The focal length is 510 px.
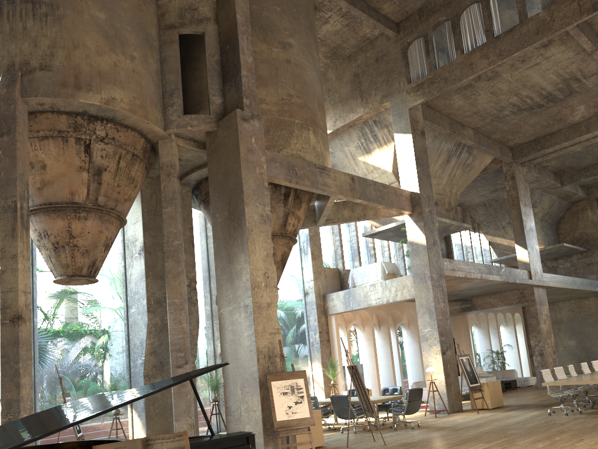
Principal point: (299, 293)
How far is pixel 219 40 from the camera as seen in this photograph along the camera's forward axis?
10.4 m

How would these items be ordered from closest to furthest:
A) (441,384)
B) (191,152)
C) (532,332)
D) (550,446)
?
(550,446)
(191,152)
(441,384)
(532,332)

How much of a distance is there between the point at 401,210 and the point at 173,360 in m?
7.99

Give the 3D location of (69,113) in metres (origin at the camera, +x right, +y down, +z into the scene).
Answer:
(-3.99, -3.15, 8.94)

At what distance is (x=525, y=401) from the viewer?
1523 cm

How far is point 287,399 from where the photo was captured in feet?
28.2

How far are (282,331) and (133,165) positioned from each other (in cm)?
4872

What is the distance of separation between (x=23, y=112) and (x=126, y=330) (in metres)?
31.3

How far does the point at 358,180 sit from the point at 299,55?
11.0 feet

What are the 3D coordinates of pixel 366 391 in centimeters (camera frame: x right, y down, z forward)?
(128, 184, 973)

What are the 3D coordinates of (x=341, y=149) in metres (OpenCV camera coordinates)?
(1.48, -5.03, 17.89)

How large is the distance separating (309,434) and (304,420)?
250 mm

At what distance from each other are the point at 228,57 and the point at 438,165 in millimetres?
10624

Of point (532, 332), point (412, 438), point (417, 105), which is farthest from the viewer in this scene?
point (532, 332)

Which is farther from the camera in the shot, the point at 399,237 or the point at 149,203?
the point at 399,237

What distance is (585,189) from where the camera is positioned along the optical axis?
86.3ft

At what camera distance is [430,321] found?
14.3 m

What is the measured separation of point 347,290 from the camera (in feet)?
56.1

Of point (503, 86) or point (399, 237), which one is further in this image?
point (399, 237)

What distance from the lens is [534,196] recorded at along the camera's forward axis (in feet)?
79.7

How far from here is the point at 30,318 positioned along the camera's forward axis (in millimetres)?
7999

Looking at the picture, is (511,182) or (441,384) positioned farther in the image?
(511,182)

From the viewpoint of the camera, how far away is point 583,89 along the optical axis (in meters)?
16.1
